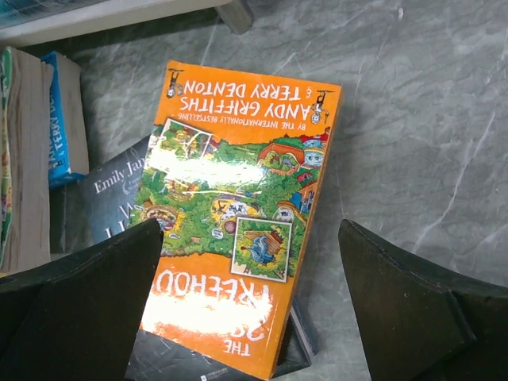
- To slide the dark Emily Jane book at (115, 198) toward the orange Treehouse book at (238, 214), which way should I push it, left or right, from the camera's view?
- right
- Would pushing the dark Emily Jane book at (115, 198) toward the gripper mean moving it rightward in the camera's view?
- yes
